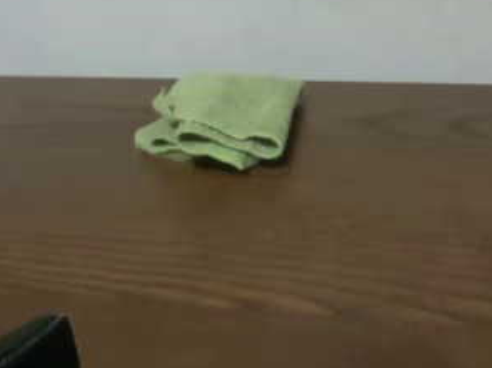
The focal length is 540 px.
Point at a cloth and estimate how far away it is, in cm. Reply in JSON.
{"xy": [224, 110], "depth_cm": 47.8}
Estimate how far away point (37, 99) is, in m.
0.62
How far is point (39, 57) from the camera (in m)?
0.70
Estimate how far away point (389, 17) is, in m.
0.61
